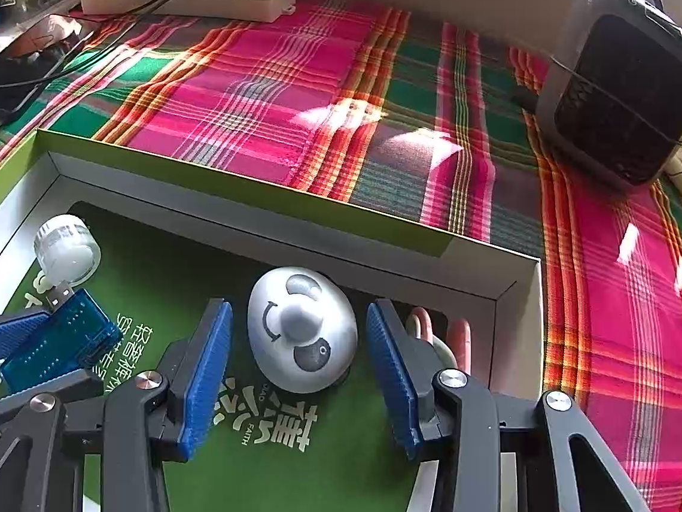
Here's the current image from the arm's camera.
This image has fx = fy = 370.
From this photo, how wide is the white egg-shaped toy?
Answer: about 3.7 centimetres
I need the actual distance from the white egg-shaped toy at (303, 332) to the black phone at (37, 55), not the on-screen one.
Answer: about 32.5 centimetres
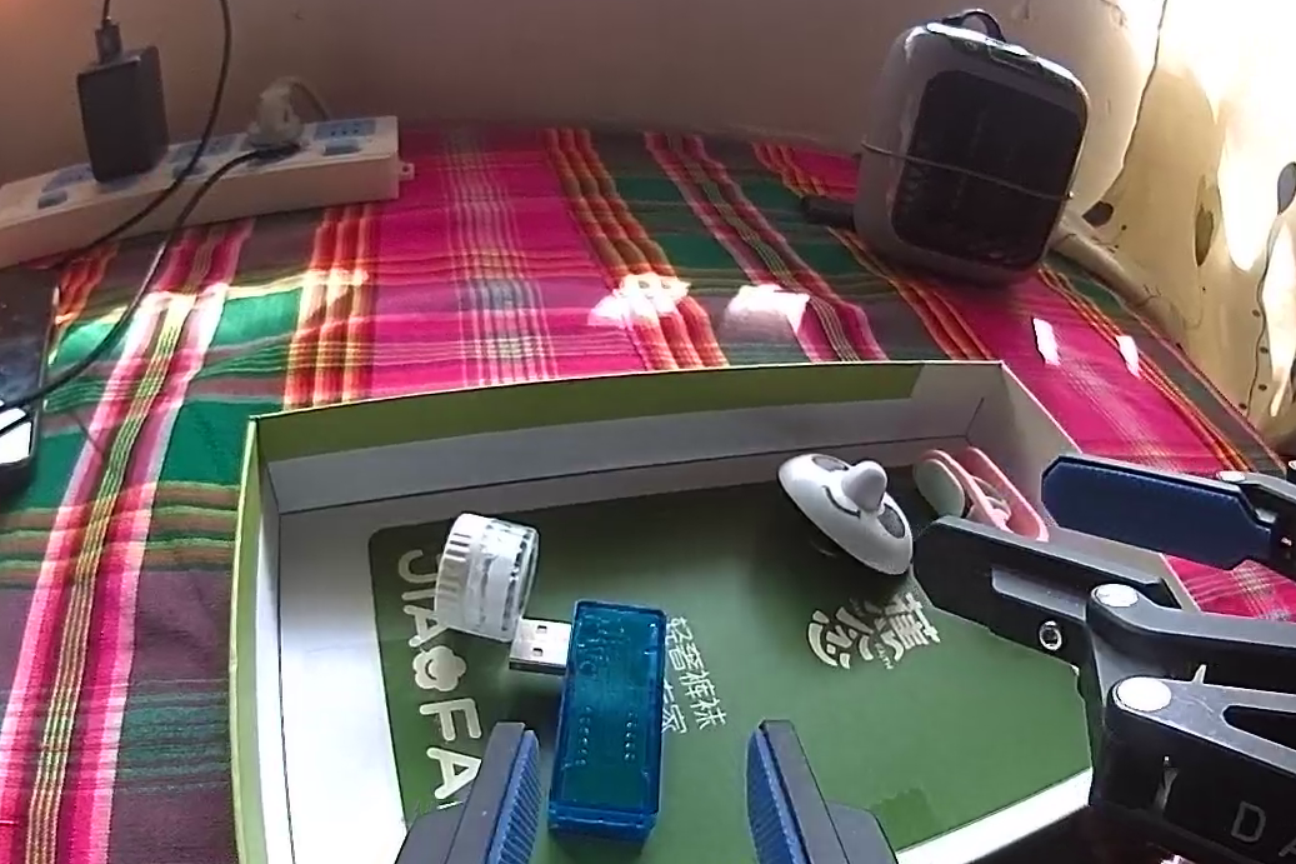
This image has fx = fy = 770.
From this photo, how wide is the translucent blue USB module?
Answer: about 2.2 centimetres
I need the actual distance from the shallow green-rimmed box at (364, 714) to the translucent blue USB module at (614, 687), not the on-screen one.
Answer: about 5.8 centimetres
